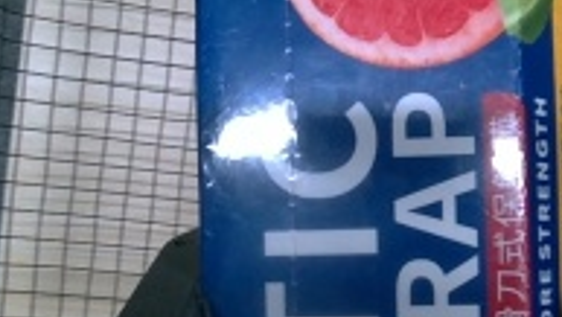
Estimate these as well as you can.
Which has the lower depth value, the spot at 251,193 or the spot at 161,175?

spot at 251,193

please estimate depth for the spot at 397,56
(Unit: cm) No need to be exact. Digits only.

8

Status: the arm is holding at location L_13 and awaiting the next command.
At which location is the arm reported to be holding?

The arm is reported to be holding at location L_13.

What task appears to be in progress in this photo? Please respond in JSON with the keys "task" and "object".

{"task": "handling or approaching a packaged item beside a wire grid", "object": "printed package"}

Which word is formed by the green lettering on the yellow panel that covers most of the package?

The panel covering most of the package is blue rather than yellow, and its large lettering is white or pale grey, with only parts of words in view.

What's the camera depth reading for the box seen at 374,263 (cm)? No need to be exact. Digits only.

8

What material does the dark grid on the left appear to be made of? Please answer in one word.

Metal

